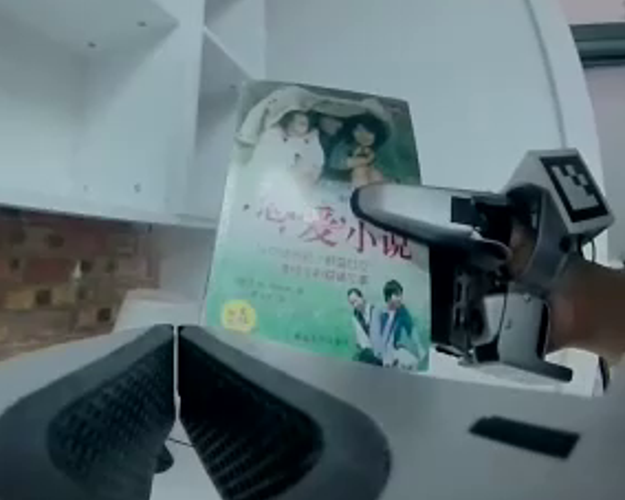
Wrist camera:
<question>Depth reading at the book at <322, 227> (centimeters)? A rough figure will do. Answer in JSON.</question>
<answer>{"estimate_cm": 23}</answer>
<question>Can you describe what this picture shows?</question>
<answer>A green and white book with Chinese writing and pictures of people on its cover is held up by a mechanical gripper in front of white shelving, with another gripper's dark jaws in the foreground.</answer>
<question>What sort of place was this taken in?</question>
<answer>It looks like an indoor space with white shelves or cabinets and a brown tiled patch of wall.</answer>
<question>I'm checking: the surface at <67, 287> further than 100 centimetres from the camera? Answer in JSON.</question>
<answer>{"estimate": false}</answer>
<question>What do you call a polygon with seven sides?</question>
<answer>A heptagon</answer>
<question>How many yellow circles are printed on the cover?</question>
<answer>There is one yellow circle on the cover.</answer>
